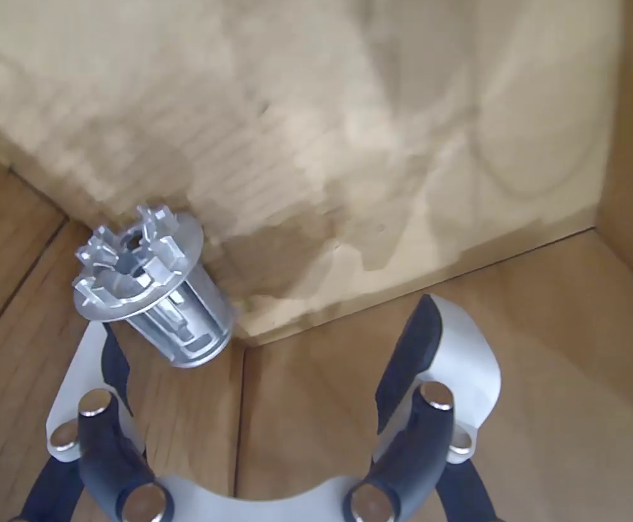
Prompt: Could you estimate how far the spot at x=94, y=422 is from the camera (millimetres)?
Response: ~69 millimetres

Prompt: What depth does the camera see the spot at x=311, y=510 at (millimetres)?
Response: ~61 millimetres

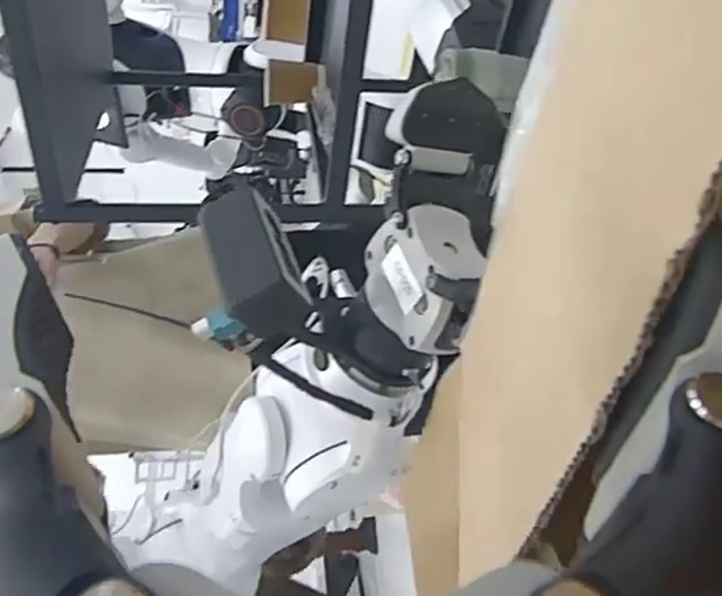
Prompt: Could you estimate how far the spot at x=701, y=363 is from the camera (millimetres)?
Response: ~81 millimetres

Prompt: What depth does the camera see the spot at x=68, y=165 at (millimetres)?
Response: ~712 millimetres

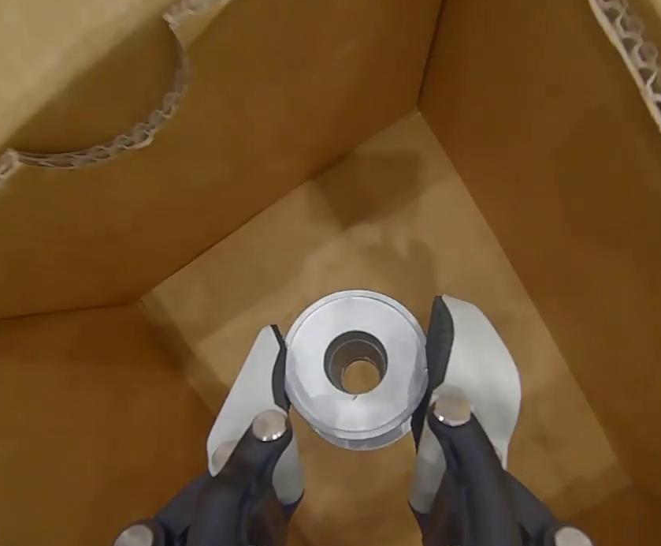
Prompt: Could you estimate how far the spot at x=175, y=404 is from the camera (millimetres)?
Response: ~247 millimetres

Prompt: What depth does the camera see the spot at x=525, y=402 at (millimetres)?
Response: ~245 millimetres

